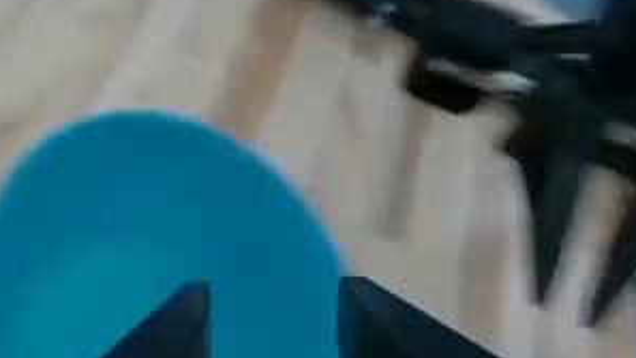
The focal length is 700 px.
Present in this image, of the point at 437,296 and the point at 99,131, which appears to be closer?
the point at 99,131

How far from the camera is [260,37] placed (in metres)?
0.545

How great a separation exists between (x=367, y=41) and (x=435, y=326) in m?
0.542

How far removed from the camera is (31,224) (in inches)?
8.27

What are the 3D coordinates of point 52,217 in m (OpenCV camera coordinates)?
(-0.089, 0.013, 0.222)

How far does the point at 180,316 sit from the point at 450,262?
0.463 metres

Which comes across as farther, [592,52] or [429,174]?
[429,174]

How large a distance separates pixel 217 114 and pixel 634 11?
27.4 centimetres

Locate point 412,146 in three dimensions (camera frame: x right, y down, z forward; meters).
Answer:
(0.072, -0.026, 0.578)

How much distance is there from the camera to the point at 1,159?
38.0cm

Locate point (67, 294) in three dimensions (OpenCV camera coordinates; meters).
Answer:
(-0.089, 0.041, 0.236)

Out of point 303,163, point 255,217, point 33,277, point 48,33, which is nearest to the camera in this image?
point 33,277

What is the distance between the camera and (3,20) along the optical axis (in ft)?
1.399

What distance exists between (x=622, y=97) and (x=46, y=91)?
316 millimetres

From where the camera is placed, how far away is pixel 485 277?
1.800 feet

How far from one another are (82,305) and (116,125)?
6.7cm

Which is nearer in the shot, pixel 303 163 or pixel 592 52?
pixel 592 52

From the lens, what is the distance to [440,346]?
0.083 m

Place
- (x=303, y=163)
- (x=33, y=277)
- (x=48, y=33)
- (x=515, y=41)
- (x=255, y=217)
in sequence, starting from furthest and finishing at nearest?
(x=303, y=163), (x=48, y=33), (x=515, y=41), (x=255, y=217), (x=33, y=277)

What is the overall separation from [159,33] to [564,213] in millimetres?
316

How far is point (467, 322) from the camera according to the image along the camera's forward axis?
51.6 centimetres

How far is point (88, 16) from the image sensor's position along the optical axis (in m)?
0.465

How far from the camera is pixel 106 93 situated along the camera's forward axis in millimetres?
442
